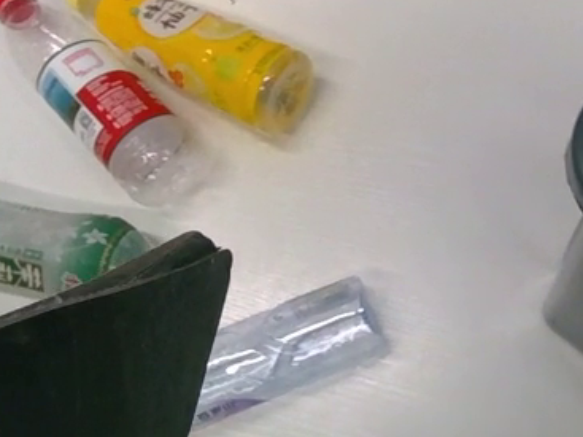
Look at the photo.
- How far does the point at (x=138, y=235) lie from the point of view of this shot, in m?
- 0.510 m
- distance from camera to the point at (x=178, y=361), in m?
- 0.131 m
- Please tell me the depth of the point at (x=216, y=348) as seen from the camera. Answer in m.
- 0.509 m
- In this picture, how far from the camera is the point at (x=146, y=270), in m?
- 0.121 m
